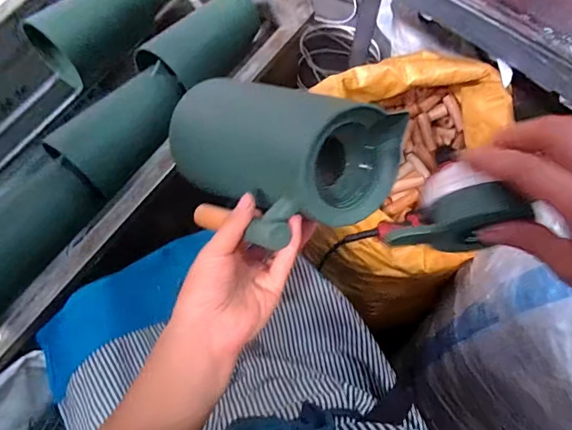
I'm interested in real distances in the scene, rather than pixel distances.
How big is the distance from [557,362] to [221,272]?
41.3 cm

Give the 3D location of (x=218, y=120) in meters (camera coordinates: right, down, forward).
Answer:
(-0.072, -0.100, 0.444)

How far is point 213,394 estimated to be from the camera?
0.930ft

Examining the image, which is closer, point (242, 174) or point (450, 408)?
point (242, 174)

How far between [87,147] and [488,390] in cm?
75.8

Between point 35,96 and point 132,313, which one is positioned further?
point 35,96

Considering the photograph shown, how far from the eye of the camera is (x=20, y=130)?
832mm

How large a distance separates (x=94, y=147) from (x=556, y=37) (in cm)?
71.9

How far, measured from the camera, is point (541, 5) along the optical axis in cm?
61.6

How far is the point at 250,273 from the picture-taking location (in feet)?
1.121

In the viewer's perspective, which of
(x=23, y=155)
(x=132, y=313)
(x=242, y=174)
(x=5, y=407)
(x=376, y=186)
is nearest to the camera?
(x=376, y=186)

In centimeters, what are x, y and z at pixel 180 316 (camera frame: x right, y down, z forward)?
(-7.9, 7.7, 29.6)

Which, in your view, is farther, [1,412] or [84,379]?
[1,412]

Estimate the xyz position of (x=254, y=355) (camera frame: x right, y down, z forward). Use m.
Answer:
(-0.038, 0.170, 0.470)

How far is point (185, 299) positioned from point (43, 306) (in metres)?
0.412

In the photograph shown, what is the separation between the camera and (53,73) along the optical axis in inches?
33.74

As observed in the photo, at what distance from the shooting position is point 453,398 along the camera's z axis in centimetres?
73.5

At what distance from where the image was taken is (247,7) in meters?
0.833

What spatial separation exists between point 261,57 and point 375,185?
523mm

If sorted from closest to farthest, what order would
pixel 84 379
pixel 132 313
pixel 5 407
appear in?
pixel 84 379 < pixel 132 313 < pixel 5 407

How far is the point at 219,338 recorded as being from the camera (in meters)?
0.287

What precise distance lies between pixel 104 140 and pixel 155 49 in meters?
0.182

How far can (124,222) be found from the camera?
2.153 feet
